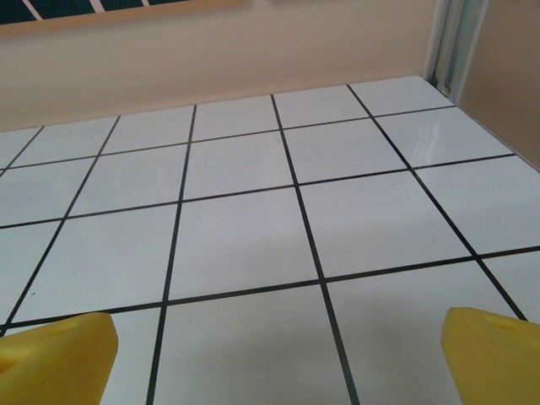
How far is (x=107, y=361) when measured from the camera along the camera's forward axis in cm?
9.0

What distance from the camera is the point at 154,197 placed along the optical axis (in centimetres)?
29.3

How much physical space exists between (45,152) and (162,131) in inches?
5.23

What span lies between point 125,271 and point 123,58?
0.31 meters

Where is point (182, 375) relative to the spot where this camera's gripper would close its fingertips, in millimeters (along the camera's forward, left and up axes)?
(81, 48, -55)

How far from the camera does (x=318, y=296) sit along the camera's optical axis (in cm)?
20.3

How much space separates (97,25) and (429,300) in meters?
0.46

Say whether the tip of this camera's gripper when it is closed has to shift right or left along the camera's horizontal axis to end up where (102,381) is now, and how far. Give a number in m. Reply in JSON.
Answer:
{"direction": "left", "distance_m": 0.047}

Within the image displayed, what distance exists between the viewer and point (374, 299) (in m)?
0.20

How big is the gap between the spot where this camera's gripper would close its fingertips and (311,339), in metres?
0.10

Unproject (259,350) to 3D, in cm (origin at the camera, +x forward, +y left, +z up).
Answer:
(18.1, 0.6, -7.9)

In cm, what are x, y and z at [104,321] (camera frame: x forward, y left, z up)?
(8.9, 4.5, -3.1)

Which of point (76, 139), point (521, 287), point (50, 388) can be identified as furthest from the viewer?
point (76, 139)

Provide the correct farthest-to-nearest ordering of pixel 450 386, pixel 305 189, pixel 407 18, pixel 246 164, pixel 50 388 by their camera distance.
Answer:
1. pixel 407 18
2. pixel 246 164
3. pixel 305 189
4. pixel 450 386
5. pixel 50 388

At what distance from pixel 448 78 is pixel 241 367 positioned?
43.8 cm

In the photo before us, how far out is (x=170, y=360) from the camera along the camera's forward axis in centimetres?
18.1

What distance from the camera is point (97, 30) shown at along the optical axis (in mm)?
402

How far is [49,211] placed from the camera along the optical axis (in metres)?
0.29

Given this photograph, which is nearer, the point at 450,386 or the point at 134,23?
the point at 450,386

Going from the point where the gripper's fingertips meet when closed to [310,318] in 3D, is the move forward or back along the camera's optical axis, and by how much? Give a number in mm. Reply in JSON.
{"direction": "forward", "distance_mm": 99}

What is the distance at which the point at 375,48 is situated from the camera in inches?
17.25

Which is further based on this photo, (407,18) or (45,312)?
(407,18)

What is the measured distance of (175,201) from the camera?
0.939ft

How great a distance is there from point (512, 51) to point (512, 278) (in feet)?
0.88

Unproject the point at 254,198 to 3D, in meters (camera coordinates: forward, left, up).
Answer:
(0.279, 0.013, 0.006)

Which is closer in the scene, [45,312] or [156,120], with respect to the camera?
[45,312]

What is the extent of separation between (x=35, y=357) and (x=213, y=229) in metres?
0.19
